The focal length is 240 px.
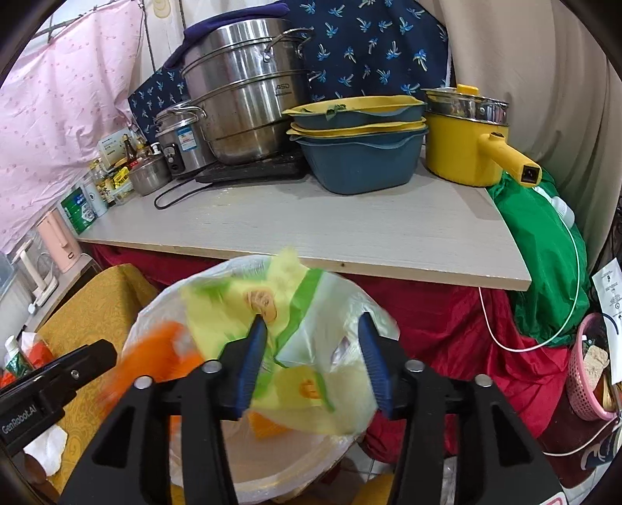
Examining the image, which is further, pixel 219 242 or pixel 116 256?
pixel 116 256

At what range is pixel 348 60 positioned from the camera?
1.788 feet

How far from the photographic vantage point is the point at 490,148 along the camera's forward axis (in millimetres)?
245

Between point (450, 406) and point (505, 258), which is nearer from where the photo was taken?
point (450, 406)

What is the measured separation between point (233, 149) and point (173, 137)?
318 millimetres

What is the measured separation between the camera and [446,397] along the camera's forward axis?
0.061m

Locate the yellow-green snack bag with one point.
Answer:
(233,306)

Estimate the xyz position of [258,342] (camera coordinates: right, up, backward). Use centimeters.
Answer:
(-2.3, -3.5, -9.7)

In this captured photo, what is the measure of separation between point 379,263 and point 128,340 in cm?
28.6

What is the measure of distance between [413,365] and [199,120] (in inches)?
22.19

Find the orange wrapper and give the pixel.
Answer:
(155, 345)

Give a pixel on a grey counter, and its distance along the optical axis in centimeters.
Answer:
(311, 225), 31.3 centimeters

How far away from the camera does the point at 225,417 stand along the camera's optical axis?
6.2 cm

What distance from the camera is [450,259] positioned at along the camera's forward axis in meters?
0.222

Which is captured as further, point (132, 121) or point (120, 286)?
point (132, 121)

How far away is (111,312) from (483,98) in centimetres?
70.7

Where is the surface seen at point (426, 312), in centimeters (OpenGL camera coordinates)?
(21.1, -9.6, -40.5)

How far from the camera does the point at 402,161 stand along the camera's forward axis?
1.047ft

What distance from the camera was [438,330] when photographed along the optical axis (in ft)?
1.430

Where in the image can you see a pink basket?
(582, 382)

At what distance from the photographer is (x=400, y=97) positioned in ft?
1.138
